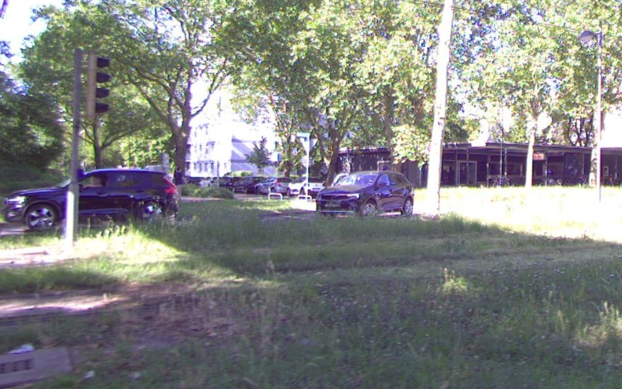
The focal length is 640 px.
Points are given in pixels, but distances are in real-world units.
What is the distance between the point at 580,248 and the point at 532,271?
12.4ft

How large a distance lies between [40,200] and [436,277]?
1344cm

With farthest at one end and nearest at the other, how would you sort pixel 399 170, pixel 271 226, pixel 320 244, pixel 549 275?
pixel 399 170, pixel 271 226, pixel 320 244, pixel 549 275

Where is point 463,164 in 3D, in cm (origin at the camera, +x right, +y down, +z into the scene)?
(1544, -284, 6319)

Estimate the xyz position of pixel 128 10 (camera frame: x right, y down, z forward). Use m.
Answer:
(-11.80, -11.71, 44.51)

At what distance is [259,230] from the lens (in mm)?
13322

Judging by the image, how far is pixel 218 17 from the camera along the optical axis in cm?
4000

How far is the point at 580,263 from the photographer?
337 inches

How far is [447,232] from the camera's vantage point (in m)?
13.7

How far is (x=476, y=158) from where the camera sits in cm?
6439

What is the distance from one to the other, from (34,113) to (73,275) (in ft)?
131

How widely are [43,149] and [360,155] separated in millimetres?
30455

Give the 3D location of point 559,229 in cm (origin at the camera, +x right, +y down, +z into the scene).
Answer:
(567, 79, 1404)

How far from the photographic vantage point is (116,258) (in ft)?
31.0

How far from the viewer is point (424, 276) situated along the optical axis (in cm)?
772

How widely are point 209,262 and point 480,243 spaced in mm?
4821

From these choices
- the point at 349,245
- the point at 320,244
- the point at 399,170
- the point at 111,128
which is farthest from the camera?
the point at 111,128

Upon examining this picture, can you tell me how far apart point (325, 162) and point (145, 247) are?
194 feet

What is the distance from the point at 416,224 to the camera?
1441 cm

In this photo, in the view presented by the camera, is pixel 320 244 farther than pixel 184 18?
No

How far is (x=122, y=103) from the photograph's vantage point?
7162 centimetres

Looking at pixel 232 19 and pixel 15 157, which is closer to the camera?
pixel 15 157

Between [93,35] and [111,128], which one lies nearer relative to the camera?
[93,35]
